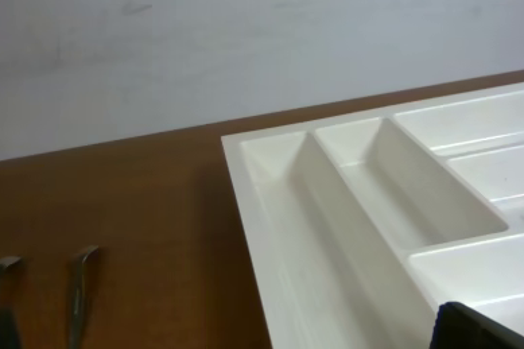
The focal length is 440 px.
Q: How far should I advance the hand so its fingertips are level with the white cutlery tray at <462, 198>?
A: 21.6 centimeters in the pointing direction.
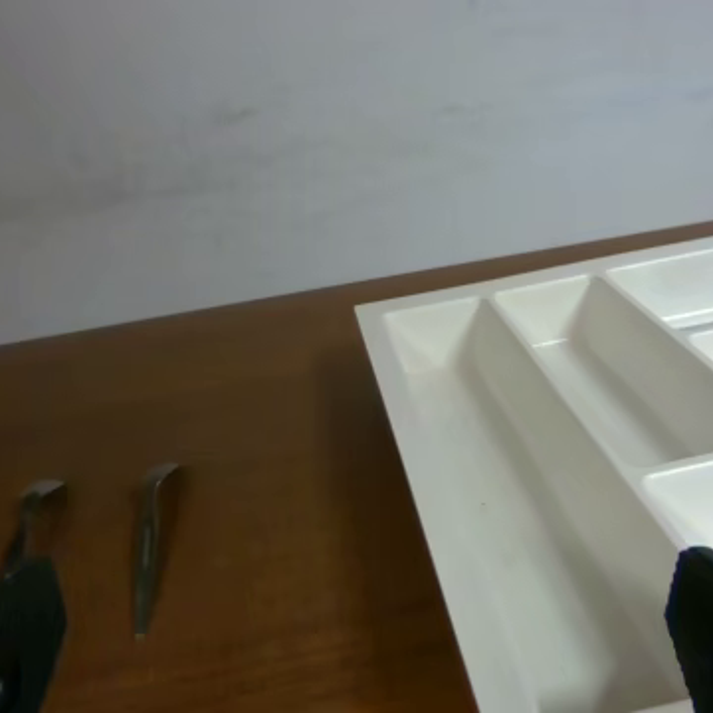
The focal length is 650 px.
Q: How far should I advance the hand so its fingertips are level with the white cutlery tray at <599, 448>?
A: 17.6 centimeters in the pointing direction.
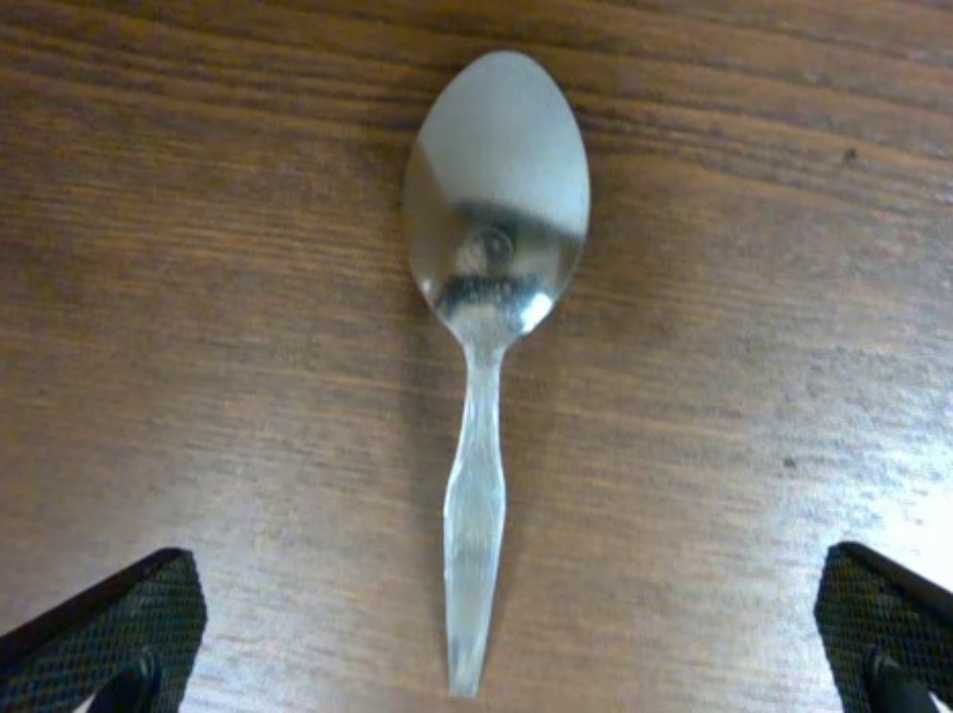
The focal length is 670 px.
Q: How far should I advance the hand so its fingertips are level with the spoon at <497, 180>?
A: 2.7 centimeters in the pointing direction.
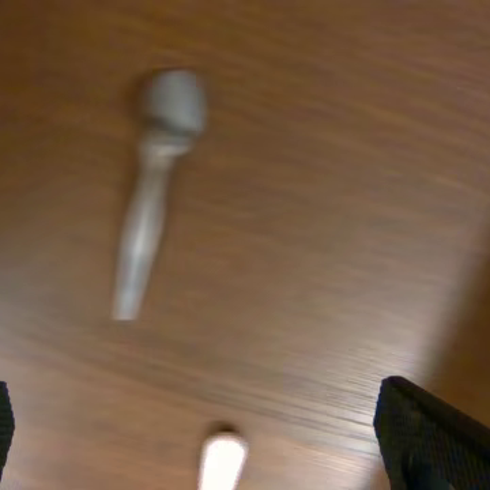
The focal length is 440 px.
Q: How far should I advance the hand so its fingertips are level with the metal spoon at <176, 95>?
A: 15.7 centimeters in the pointing direction.
